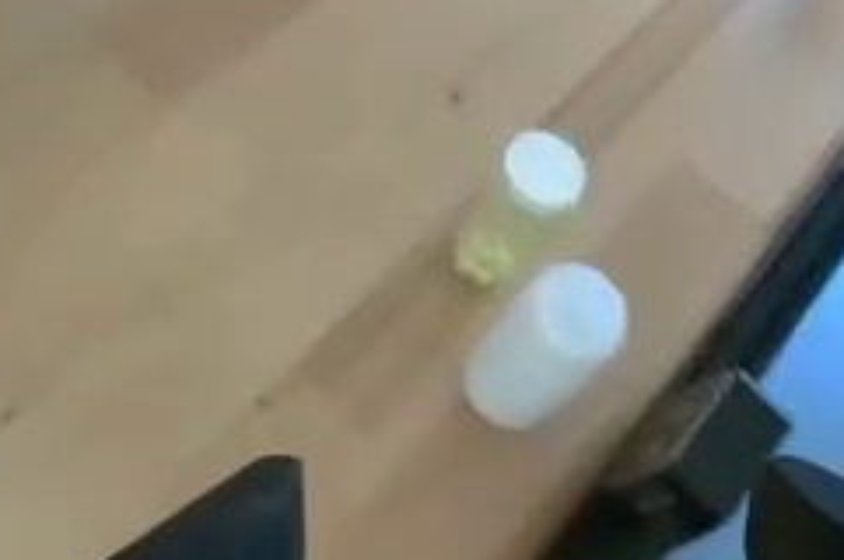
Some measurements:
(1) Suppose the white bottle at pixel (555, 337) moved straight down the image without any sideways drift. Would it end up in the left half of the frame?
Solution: No.
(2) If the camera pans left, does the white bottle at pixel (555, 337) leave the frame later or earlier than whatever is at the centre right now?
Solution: Earlier.
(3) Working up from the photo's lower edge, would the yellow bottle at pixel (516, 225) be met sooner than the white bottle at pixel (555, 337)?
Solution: No.
